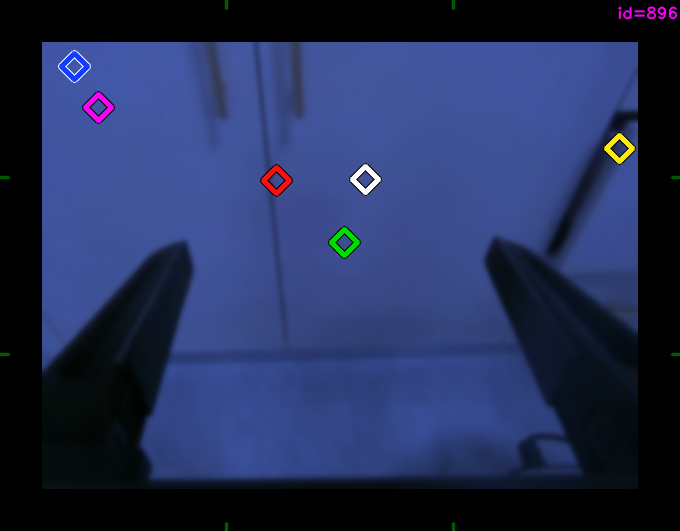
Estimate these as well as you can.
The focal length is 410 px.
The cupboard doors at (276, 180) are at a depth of 18.8 in.
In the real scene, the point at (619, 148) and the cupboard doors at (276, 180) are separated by 16.2 in, point to point.
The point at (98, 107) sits 15.6 in from the camera.
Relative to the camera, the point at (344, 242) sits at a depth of 21.9 in.
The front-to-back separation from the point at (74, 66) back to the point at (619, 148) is 5.3 in.
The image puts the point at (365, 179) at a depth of 19.4 in.
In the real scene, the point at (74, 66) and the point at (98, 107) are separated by 1.6 in, point to point.
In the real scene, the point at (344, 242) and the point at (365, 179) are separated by 3.9 in, point to point.
